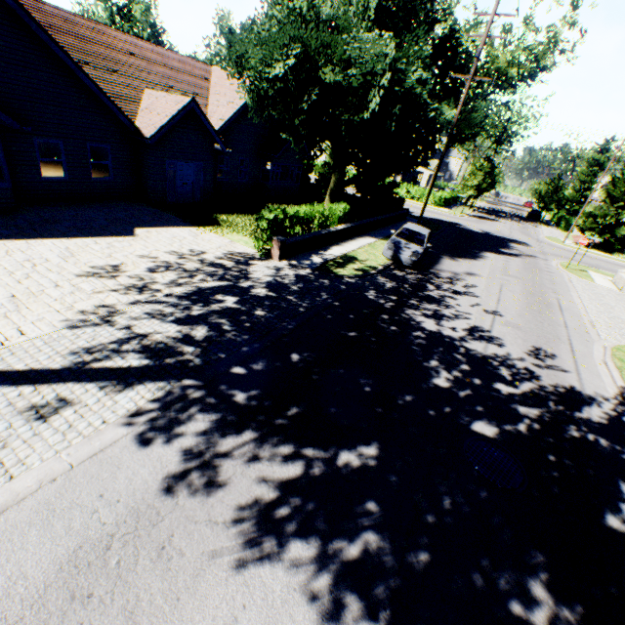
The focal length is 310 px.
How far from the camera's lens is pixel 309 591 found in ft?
12.5

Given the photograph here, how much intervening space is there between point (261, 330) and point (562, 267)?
2523cm

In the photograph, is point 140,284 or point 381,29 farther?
point 381,29

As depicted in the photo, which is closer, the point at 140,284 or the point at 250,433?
the point at 250,433

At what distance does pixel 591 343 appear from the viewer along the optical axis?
12.1 m

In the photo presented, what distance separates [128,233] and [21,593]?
472 inches

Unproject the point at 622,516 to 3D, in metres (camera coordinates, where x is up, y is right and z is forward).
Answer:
(-3.68, 5.61, 5.65)

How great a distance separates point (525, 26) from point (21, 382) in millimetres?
47536

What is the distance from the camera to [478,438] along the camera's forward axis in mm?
6590

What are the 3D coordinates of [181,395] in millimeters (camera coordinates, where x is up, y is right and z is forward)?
(-1593, -2535, 6031)

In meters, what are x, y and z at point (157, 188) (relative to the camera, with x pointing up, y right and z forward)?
(6.66, -8.35, 16.86)

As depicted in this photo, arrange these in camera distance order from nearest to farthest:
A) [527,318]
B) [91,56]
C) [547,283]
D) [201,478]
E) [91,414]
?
1. [201,478]
2. [91,414]
3. [527,318]
4. [91,56]
5. [547,283]

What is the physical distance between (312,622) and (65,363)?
599cm

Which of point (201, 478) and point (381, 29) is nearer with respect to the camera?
point (201, 478)

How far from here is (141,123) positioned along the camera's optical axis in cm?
1559

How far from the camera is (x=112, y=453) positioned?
480 centimetres

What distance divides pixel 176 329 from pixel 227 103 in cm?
1922

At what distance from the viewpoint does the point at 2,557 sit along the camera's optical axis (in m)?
3.54

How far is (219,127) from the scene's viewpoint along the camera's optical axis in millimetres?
19328

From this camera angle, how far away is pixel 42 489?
13.8 feet

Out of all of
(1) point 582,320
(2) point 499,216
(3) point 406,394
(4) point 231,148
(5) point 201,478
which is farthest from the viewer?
(2) point 499,216

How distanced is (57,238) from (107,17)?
86.0 meters

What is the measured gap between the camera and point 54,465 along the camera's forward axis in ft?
14.7
